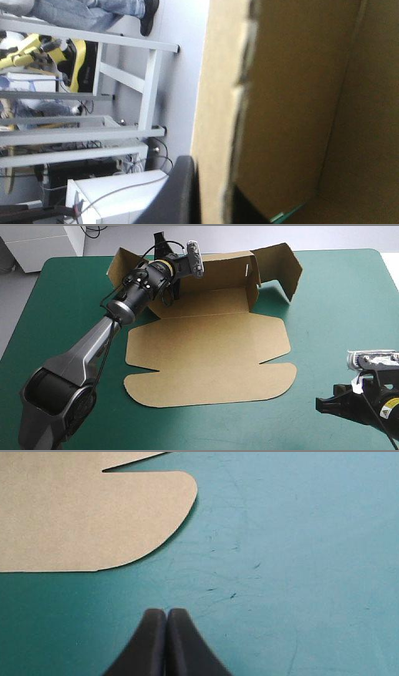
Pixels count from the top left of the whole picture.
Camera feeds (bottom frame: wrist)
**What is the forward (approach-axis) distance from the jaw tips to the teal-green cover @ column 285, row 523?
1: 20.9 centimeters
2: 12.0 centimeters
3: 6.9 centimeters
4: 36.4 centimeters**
1

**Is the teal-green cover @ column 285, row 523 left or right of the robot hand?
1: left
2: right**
2

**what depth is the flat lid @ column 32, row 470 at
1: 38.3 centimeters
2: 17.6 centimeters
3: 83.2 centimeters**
1

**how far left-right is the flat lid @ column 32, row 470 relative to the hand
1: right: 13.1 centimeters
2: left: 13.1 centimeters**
2

